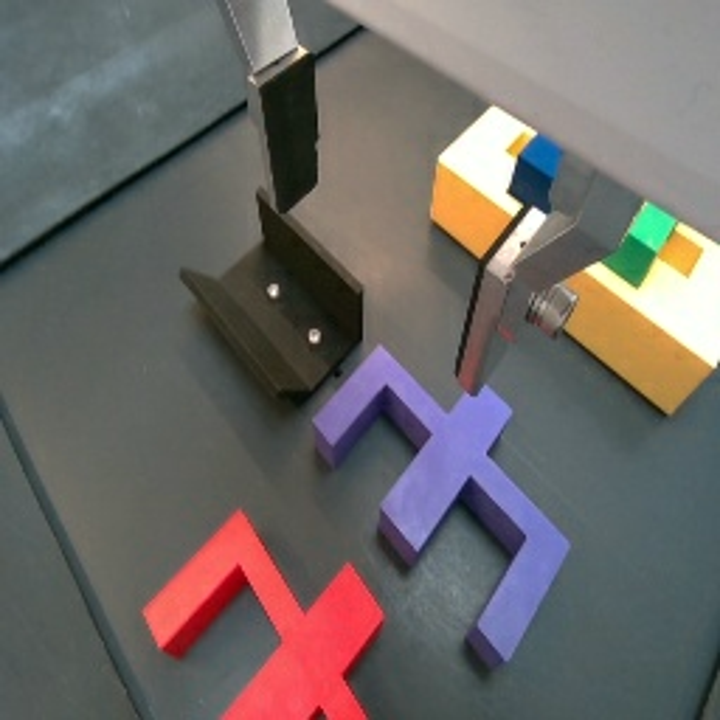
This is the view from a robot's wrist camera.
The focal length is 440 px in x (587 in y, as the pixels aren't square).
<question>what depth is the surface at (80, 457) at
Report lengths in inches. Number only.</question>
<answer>12.4</answer>
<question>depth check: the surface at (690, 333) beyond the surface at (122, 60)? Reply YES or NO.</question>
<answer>NO</answer>
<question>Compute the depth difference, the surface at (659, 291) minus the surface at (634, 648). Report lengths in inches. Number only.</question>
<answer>1.9</answer>
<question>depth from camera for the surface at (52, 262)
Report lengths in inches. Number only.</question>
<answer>15.5</answer>
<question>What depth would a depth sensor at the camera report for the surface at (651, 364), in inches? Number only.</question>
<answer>12.4</answer>
